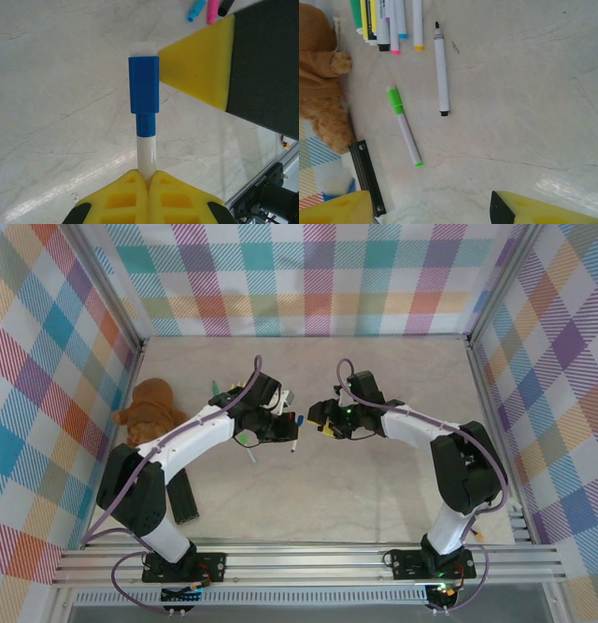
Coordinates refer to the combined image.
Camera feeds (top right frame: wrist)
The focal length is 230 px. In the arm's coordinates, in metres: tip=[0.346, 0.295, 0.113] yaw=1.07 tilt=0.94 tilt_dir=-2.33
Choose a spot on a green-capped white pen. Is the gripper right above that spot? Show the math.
Green-capped white pen: pixel (405, 130)
Where the gripper would land: (549, 145)
Gap right in the image ≈ -0.180 m
Gap up in the image ≈ -0.033 m (as if seen from straight overhead; perspective puts the point's pixel above the landing spot)
Image right, in the arm's axes = (cos(yaw), sin(yaw)) = (cos(1.07), sin(1.07)) = (0.480, 0.877)
Image up, in the arm's axes = (-sin(yaw), cos(yaw)) = (-0.877, 0.480)
Move = gap right × image right + gap up × image up = -0.180 × (0.480, 0.877) + (-0.033) × (-0.877, 0.480) = (-0.057, -0.174) m
Target = tip + move = (0.346, 0.295) + (-0.057, -0.174) = (0.289, 0.121) m
Length of the move = √((-0.057)² + (-0.174)²) = 0.183 m
Lined up (within 0.02 m)? 0.183 ≥ 0.02, so no
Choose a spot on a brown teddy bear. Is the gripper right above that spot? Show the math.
Brown teddy bear: pixel (311, 70)
Where the gripper would land: (549, 145)
Gap right in the image ≈ -0.407 m
Gap up in the image ≈ 0.040 m
Image right, in the arm's axes = (cos(yaw), sin(yaw)) = (cos(1.07), sin(1.07)) = (0.480, 0.877)
Image up, in the arm's axes = (-sin(yaw), cos(yaw)) = (-0.877, 0.480)
Move = gap right × image right + gap up × image up = -0.407 × (0.480, 0.877) + 0.040 × (-0.877, 0.480) = (-0.230, -0.338) m
Target = tip + move = (0.346, 0.295) + (-0.230, -0.338) = (0.116, -0.043) m
Length of the move = √((-0.230)² + (-0.338)²) = 0.409 m
Lined up (within 0.02 m)? 0.409 ≥ 0.02, so no
